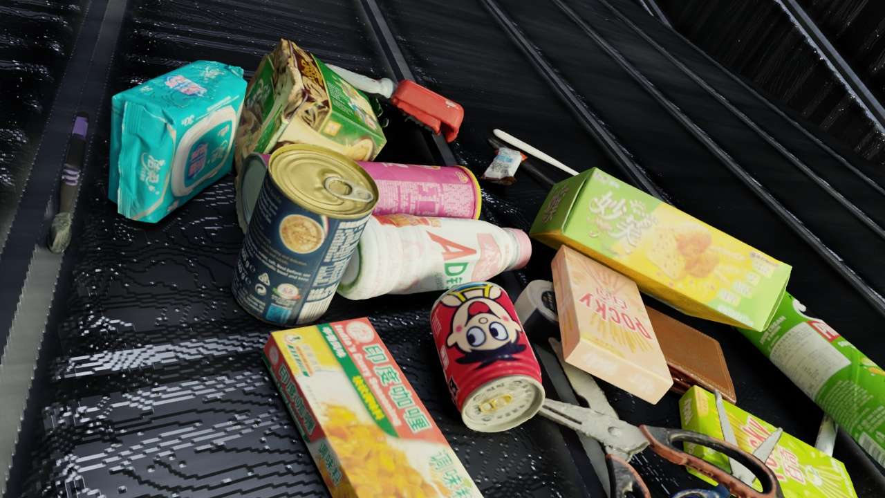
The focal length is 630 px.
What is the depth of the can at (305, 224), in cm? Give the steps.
Edges: (336, 152), (258, 319)
Real span ≈ 13.0 cm
Apparent span = √((336 - 258)² + (319 - 152)²) = 184 px
Depth = focal length · real span / apparent span = 630 · 13.0 / 184 = 44.5 cm
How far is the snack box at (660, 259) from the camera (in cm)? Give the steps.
Edges: (547, 194), (778, 309)
Real span ≈ 25.8 cm
Apparent span = √((778 - 547)² + (309 - 194)²) = 258 px
Depth = focal length · real span / apparent span = 630 · 25.8 / 258 = 63.0 cm
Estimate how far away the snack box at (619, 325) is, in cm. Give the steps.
Edges: (561, 246), (656, 403)
Real span ≈ 15.7 cm
Apparent span = √((656 - 561)² + (403 - 246)²) = 184 px
Depth = focal length · real span / apparent span = 630 · 15.7 / 184 = 53.8 cm
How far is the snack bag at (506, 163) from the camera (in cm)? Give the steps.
Edges: (513, 149), (496, 182)
Real span ≈ 4.7 cm
Apparent span = √((513 - 496)² + (182 - 149)²) = 37 px
Depth = focal length · real span / apparent span = 630 · 4.7 / 37 = 80.0 cm
